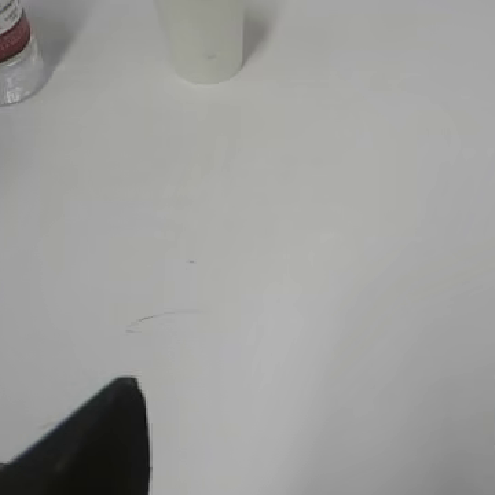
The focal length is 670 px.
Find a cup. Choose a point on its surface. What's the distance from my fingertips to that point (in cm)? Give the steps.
Where the fingertips would meet: pixel (325, 419), depth: about 12.1 cm
Cup: pixel (202, 25), depth: about 46.3 cm
Ahead = object depth - fingertip depth = 46.3 - 12.1 = 34.2 cm
Right of the fingertips: about -8.7 cm
Down from the fingertips: about -19.8 cm
Total distance = sqrt(ahead^2 + right^2 + down^2) = sqrt(34.2^2 + (-8.7)^2 + (-19.8)^2) = 40.5 cm
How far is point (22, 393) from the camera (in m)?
0.359
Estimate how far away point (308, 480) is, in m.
0.339
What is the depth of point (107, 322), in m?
0.386
